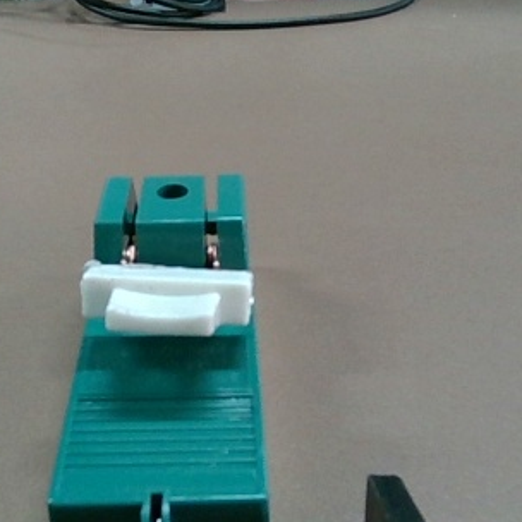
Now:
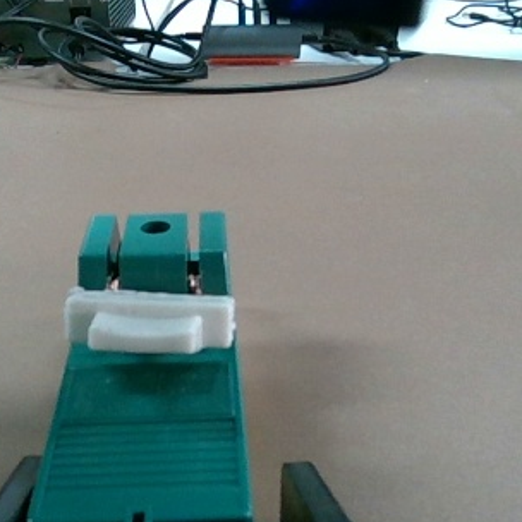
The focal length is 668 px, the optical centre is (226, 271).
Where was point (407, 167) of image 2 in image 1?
[431, 113]
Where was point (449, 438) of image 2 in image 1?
[465, 409]
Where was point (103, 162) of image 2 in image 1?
[118, 105]
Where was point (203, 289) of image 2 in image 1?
[221, 261]
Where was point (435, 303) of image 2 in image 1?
[456, 264]
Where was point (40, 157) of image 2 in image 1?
[53, 99]
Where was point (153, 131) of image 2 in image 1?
[169, 71]
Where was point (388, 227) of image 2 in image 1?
[410, 180]
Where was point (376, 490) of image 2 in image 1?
[392, 461]
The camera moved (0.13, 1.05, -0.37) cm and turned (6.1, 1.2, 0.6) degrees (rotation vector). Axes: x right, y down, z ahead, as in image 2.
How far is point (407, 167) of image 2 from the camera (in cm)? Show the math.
In image 1: (431, 113)
Lens distortion: small
Corrected for the turn = (431, 113) rotated by (-6.1, -1.2, -0.6) degrees = (411, 185)
Disparity in y = 185 - 167 = 18 px
Pixels from centre = 185 - 271 = -86 px
Depth = (focal length * move down - pixels from centre * move ahead) / disparity = (668 * 1.05 - (-86) * (-0.37)) / 18 = (701.4 - 31.82) / 18 = 669.58 / 18 = 37.2 cm
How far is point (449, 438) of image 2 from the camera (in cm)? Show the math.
In image 1: (465, 409)
Lens distortion: small
Corrected for the turn = (465, 409) rotated by (-6.1, -1.2, -0.6) degrees = (458, 481)
Disparity in y = 481 - 438 = 43 px
Pixels from centre = 481 - 271 = 210 px
Depth = (focal length * move down - pixels from centre * move ahead) / disparity = (668 * 1.05 - 210 * (-0.37)) / 43 = (701.4 - (-77.7)) / 43 = 779.1 / 43 = 18.1 cm
